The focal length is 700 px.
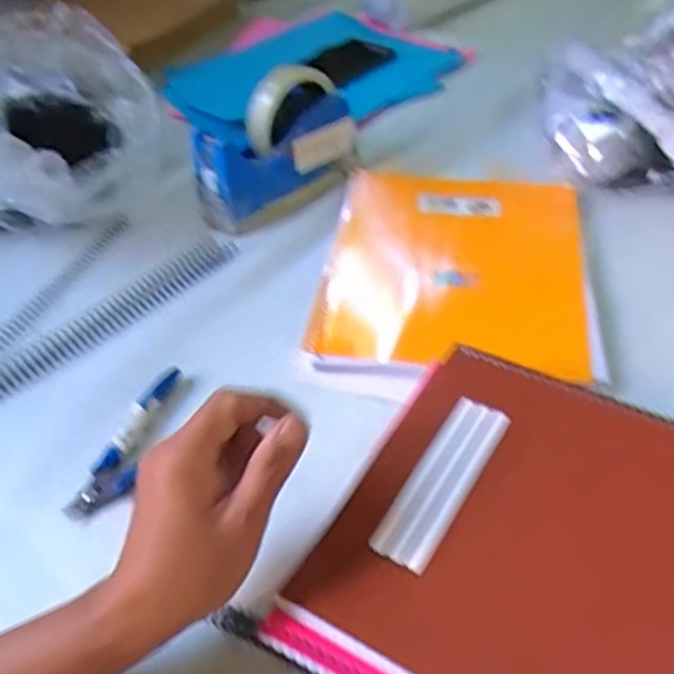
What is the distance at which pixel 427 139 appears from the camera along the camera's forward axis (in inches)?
29.07

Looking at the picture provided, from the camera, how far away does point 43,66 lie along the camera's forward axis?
631 mm

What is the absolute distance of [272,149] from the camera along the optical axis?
628 millimetres

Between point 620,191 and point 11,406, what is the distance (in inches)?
20.95

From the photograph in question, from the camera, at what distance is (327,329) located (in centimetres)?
49.8

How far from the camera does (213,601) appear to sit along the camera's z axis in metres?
0.311

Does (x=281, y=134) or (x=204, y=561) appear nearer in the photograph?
(x=204, y=561)

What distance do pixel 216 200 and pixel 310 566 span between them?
0.376 m

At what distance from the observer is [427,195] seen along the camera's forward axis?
63.3cm

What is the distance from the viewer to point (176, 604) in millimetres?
304

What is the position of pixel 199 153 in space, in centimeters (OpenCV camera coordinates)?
(-12.2, -16.2, 61.1)

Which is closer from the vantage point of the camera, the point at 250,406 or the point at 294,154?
the point at 250,406

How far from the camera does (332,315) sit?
49.8 centimetres

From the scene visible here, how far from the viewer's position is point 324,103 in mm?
644

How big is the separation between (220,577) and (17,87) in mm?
536

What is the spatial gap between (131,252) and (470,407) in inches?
13.58

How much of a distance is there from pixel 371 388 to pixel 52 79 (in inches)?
18.64

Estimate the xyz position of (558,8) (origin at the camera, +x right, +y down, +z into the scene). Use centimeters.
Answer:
(32.1, -47.7, 103.0)

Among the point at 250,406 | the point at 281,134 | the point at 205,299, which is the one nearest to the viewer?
the point at 250,406

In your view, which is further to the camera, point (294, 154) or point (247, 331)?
point (294, 154)

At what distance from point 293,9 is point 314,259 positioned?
667 millimetres

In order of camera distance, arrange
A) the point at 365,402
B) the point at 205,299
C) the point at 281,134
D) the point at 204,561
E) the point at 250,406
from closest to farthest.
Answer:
the point at 204,561 < the point at 250,406 < the point at 365,402 < the point at 205,299 < the point at 281,134

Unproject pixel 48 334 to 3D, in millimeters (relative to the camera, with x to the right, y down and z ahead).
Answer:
(-226, -2, 536)
